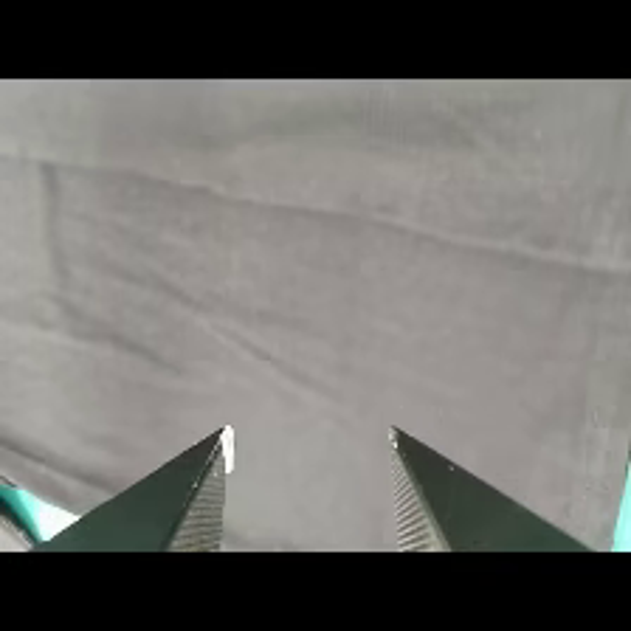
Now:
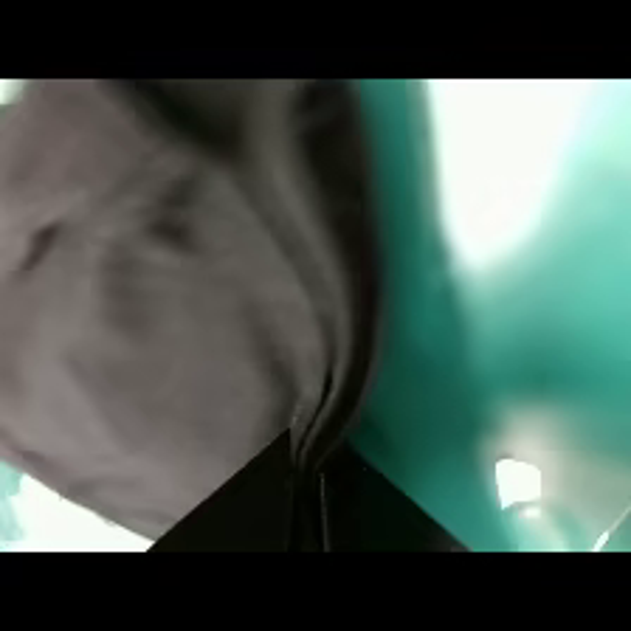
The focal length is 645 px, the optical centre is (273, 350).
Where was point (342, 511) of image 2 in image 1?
on the gripper
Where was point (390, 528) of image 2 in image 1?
on the gripper
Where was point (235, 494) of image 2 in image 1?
on the gripper
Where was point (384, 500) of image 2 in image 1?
on the gripper
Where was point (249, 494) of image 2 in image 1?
on the gripper
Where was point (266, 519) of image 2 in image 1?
on the gripper
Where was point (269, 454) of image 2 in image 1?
on the gripper
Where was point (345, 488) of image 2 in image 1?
on the gripper
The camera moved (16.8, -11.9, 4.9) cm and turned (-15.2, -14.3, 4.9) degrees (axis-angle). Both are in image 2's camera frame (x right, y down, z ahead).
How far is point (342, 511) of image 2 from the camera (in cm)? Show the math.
Same point in image 1: it moves with the camera, so can't triangulate
Estimated depth ≈ 11.8 cm
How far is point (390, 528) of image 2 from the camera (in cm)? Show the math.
Same point in image 1: it moves with the camera, so can't triangulate
Estimated depth ≈ 11.0 cm
